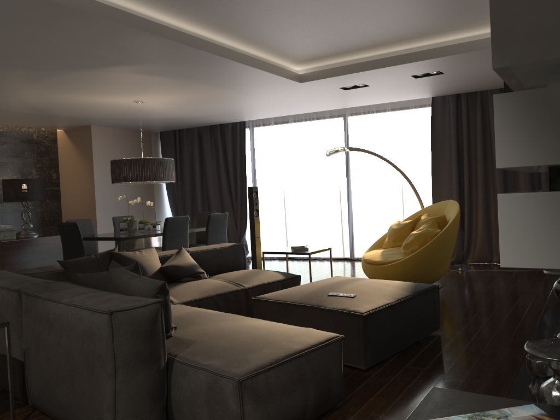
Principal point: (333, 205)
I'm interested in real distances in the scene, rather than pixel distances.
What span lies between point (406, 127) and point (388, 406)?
5.77 meters

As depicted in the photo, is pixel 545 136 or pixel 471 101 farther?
pixel 471 101

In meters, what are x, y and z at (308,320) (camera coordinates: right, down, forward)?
(-0.17, 0.79, 3.27)

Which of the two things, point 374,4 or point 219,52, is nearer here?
point 374,4

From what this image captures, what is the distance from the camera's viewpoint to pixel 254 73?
17.3 ft

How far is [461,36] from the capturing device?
4.93 meters

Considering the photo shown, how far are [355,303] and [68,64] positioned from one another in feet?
11.9

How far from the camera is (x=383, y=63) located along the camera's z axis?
5.29 meters

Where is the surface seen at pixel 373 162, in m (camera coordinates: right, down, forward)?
(0.68, -0.70, 7.95)

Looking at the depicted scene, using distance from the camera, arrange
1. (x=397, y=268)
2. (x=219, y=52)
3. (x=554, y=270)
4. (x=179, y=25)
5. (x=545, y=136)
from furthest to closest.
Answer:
(x=397, y=268) → (x=219, y=52) → (x=179, y=25) → (x=554, y=270) → (x=545, y=136)

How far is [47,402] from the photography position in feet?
8.05

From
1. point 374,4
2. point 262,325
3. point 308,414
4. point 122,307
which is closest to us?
point 122,307

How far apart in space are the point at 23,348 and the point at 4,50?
2.73 m

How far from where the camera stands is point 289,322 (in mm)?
3387

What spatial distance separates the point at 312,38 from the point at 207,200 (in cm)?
522

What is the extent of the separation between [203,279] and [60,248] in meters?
4.88

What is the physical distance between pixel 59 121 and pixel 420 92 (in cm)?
561

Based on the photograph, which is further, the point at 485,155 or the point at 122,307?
the point at 485,155

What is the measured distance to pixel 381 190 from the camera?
799 centimetres

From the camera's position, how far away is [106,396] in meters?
2.10

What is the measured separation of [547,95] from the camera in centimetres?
83

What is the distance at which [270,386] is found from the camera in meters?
2.13

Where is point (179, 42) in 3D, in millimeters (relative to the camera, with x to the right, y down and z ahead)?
(-1320, -1395, 4135)
